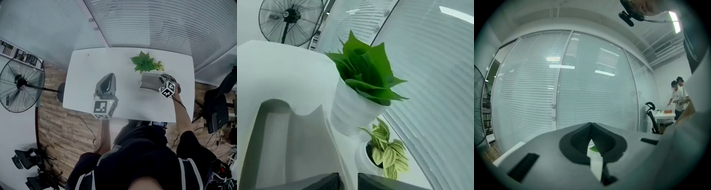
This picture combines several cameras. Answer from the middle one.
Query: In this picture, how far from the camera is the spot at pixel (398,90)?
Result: 35.2 cm
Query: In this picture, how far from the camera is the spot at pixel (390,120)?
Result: 35.2 cm
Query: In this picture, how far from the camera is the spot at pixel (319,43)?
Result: 131.8 cm
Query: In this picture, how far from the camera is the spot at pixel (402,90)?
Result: 34.2 cm
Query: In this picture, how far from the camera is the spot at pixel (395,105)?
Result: 34.9 cm
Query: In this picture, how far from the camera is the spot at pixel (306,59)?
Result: 52.1 cm
